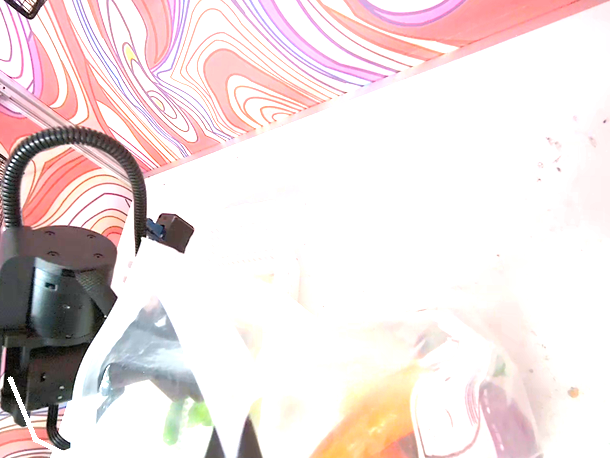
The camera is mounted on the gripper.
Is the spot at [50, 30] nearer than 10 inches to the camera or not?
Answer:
No
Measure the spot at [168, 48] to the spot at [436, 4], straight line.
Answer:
roughly 16 inches
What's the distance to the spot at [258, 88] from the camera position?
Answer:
Somewhere near 24 inches.
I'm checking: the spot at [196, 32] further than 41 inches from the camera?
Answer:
No
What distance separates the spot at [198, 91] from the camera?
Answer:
Maybe 25 inches.
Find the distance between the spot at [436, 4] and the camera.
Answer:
Its depth is about 19 inches.
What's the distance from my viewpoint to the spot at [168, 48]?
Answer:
Roughly 22 inches from the viewpoint.
